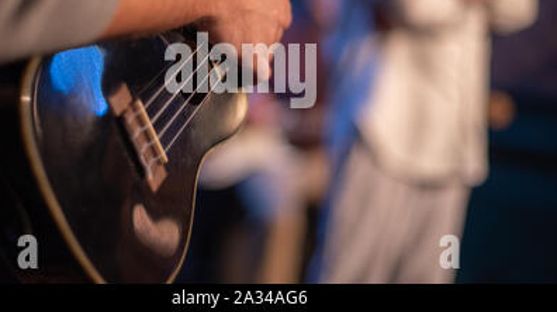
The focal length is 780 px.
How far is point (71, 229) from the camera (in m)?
0.57
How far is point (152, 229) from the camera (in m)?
0.66
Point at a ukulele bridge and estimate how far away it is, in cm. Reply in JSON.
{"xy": [141, 135], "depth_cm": 64.9}
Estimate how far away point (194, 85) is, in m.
0.73
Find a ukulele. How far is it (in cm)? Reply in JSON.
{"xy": [117, 144], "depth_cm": 62.7}
